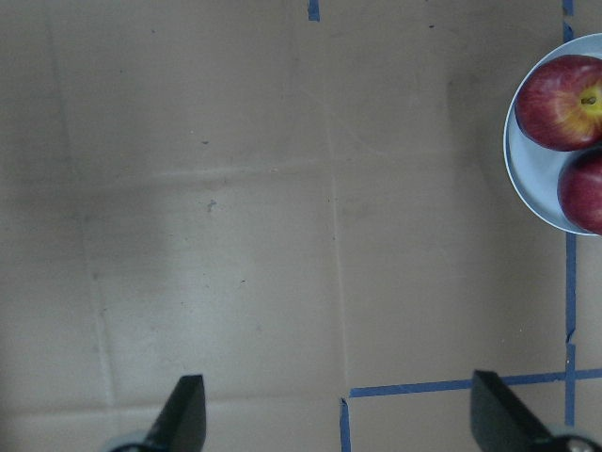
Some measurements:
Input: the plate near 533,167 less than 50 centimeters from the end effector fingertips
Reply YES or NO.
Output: YES
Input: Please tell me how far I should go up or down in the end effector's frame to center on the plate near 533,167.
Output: 9.1 centimeters up
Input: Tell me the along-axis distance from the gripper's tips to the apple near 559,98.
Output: Approximately 19.9 centimeters
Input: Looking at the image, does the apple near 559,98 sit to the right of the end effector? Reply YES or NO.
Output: YES
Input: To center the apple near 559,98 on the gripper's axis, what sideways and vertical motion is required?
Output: 19.2 centimeters to the right; 14.3 centimeters up
